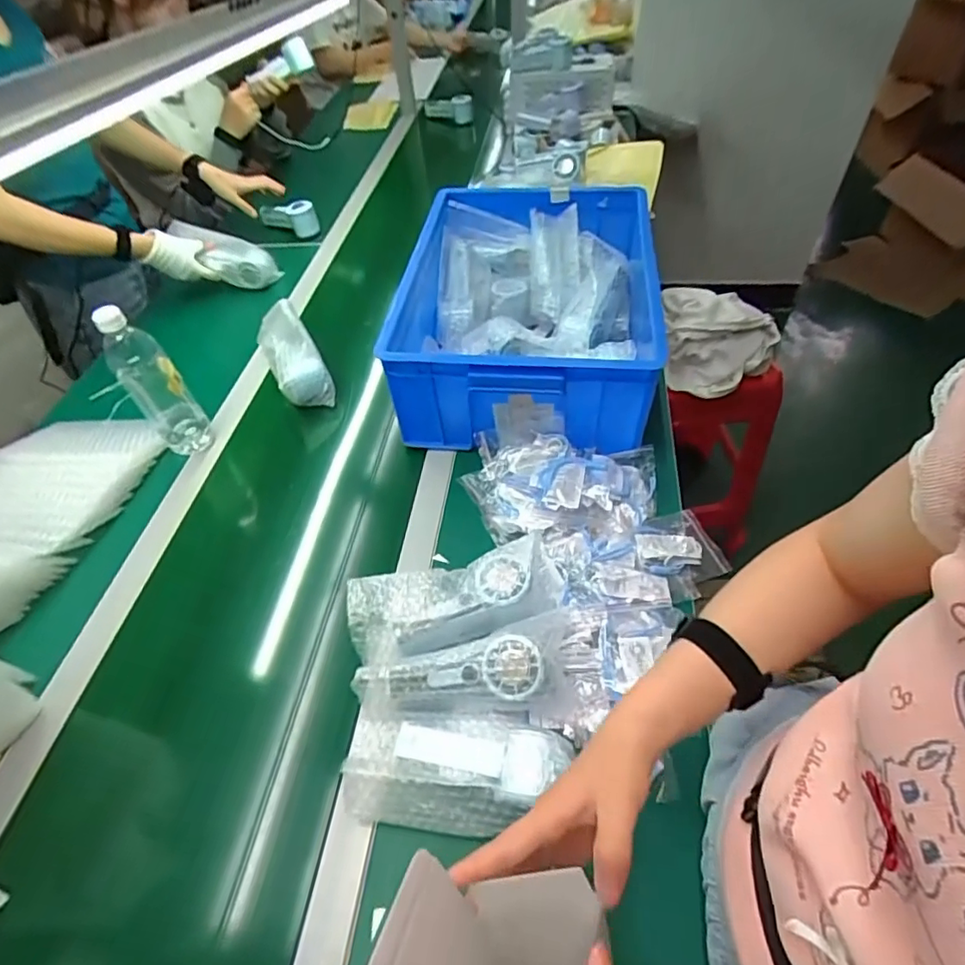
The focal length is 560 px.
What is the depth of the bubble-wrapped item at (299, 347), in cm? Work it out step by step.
Edges: (278, 301), (330, 408)
Real span: about 19.0 cm
Span in the image = sqrt((330 - 278)^2 + (408 - 301)^2) = 119 px
Distance = focal length * real span / span in the image = 560 * 19.0 / 119 = 89.4 cm
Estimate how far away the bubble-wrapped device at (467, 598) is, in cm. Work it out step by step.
Edges: (348, 629), (559, 575)
Real span: about 22.4 cm
Span in the image = sqrt((559 - 348)^2 + (629 - 575)^2) = 218 px
Distance = focal length * real span / span in the image = 560 * 22.4 / 218 = 57.5 cm
